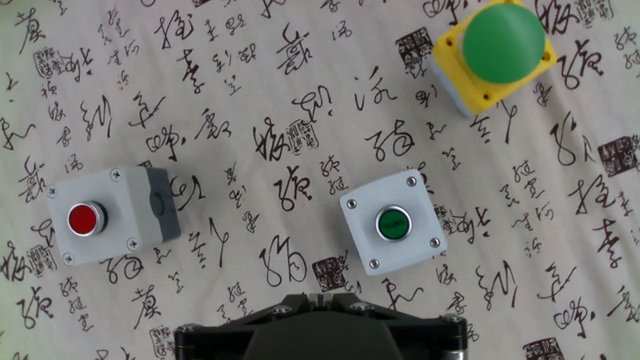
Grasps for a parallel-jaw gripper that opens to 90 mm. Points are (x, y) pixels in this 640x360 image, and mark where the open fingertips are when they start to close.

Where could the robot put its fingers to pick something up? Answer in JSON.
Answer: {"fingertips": [[342, 238], [442, 202]]}

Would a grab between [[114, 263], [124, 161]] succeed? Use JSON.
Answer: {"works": true}

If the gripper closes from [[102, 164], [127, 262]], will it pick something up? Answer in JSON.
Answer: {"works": true}

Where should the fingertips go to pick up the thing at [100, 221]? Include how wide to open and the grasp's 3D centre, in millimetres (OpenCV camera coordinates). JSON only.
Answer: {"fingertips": [[77, 171], [119, 264]], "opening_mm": 90, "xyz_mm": [-198, 27, 398]}

